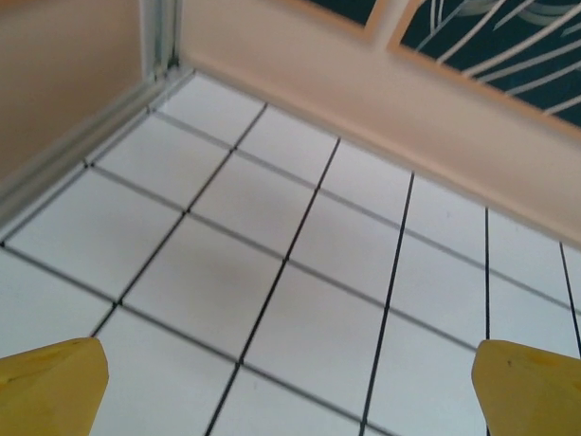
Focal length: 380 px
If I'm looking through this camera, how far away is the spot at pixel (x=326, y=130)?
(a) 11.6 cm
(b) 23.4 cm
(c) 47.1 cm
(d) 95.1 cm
c
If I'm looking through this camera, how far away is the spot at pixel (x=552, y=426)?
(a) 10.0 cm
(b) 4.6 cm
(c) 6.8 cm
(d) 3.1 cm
c
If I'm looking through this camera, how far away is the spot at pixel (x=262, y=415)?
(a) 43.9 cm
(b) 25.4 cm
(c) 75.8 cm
b
